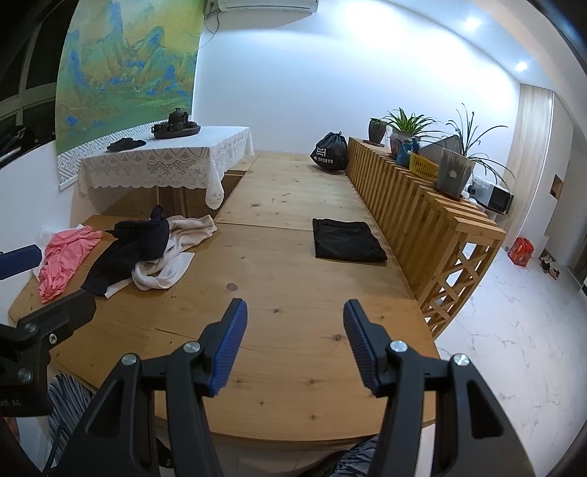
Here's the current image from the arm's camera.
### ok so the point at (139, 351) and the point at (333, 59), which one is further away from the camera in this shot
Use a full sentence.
Ranking the point at (139, 351) and the point at (333, 59) by depth, the farther comes out as the point at (333, 59).

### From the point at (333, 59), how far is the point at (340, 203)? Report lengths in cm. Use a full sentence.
As the crow flies, the point at (333, 59) to the point at (340, 203) is 143.8 cm.

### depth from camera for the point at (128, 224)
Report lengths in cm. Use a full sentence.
From the lens, the point at (128, 224) is about 51.1 cm away.

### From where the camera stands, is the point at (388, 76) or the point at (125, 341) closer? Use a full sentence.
Between the point at (125, 341) and the point at (388, 76), the nearer to the camera turns out to be the point at (125, 341).

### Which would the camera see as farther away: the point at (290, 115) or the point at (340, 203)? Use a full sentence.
In terms of distance to the camera, between the point at (290, 115) and the point at (340, 203) the larger belongs to the point at (290, 115).

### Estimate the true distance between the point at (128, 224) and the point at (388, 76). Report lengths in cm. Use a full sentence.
As the crow flies, the point at (128, 224) to the point at (388, 76) is 220.8 cm.

